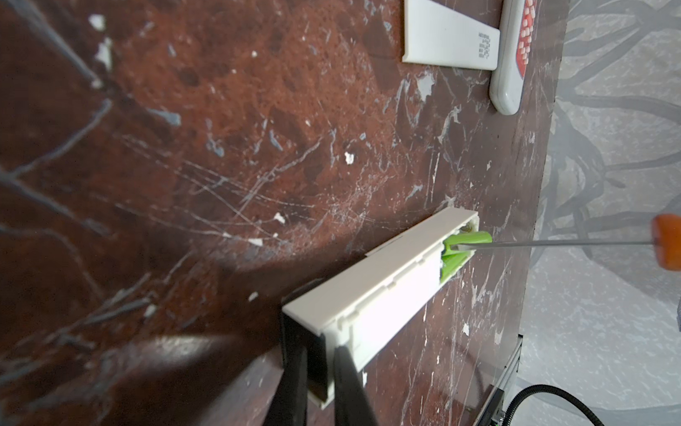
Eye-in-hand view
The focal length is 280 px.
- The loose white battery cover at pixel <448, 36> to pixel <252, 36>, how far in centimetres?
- about 13.5 cm
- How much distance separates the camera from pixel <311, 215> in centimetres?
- about 10.9 cm
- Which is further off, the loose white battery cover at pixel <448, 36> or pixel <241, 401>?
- the loose white battery cover at pixel <448, 36>
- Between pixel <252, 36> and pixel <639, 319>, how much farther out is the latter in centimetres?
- about 48.1 cm
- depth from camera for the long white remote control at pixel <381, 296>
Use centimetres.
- about 10.9 cm
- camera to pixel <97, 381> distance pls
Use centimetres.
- about 6.3 cm
